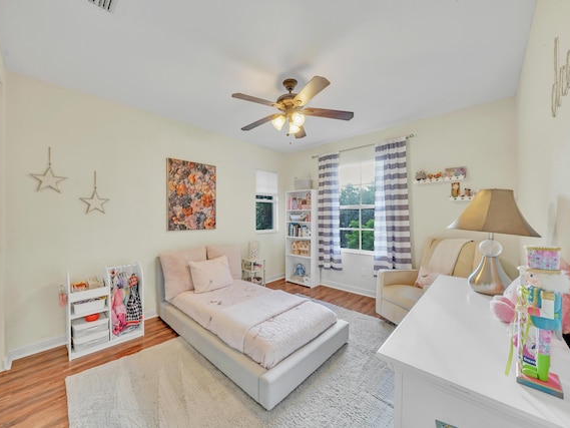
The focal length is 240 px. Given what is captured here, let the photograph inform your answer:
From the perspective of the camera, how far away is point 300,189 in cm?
434

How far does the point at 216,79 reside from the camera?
7.05 feet

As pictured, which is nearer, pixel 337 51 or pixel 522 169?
pixel 337 51

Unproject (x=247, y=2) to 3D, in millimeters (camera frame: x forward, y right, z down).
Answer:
(1394, -226, -1265)

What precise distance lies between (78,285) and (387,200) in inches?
150

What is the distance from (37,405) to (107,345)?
659 mm

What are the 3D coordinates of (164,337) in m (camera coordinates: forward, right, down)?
(2.42, -1.28, 1.30)

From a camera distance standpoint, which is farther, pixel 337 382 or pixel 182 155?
pixel 182 155

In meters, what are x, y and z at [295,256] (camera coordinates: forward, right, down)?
(4.42, 0.17, 0.78)

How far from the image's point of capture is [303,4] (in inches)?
55.8

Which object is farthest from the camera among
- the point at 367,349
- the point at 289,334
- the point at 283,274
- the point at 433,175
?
the point at 283,274

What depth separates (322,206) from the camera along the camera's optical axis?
4.13m

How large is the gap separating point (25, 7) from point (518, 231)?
122 inches

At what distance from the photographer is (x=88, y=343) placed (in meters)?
2.12

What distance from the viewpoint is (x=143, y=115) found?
275 cm

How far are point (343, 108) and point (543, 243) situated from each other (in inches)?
82.2

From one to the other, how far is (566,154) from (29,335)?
13.0 ft

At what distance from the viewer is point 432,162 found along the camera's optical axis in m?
3.15

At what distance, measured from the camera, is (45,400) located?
1.58 meters

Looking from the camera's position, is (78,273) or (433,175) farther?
(433,175)

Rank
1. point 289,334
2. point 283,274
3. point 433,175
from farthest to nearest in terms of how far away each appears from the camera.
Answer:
point 283,274 > point 433,175 > point 289,334

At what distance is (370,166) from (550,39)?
8.06 feet

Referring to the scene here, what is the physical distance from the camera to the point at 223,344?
1.93 metres
